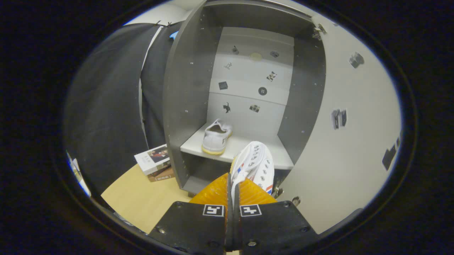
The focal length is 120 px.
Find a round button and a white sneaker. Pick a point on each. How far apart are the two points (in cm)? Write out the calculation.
Round button: pixel (262, 89), depth ≈ 46.1 cm
White sneaker: pixel (218, 131), depth ≈ 32.1 cm
Gap in the image plane ≈ 27.1 cm
Depth gap = 46.1 - 32.1 = 14.0 cm
Straight-line distance = √(gap in the image plane² + depth gap²) = √(27.1² + 14.0²) = 30.5 cm
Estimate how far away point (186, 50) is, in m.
0.224
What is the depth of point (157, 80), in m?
0.679
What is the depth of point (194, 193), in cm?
36.8
